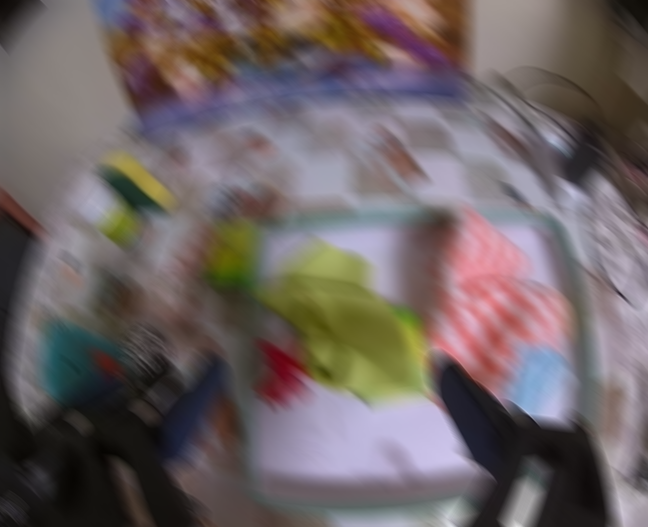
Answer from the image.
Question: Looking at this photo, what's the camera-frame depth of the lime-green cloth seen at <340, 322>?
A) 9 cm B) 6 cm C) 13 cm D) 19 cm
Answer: D) 19 cm

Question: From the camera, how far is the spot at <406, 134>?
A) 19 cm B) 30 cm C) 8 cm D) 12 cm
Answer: B) 30 cm

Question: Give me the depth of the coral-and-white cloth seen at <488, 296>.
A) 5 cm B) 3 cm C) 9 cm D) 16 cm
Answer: D) 16 cm

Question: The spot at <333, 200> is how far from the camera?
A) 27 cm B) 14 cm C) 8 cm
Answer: A) 27 cm

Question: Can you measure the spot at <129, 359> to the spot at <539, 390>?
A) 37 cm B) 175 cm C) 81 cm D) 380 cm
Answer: A) 37 cm

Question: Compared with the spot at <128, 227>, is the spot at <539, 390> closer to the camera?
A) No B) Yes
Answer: B) Yes

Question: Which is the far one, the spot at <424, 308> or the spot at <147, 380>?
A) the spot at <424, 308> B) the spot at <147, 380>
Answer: A) the spot at <424, 308>

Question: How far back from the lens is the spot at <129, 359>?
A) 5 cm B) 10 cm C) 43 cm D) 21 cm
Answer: D) 21 cm

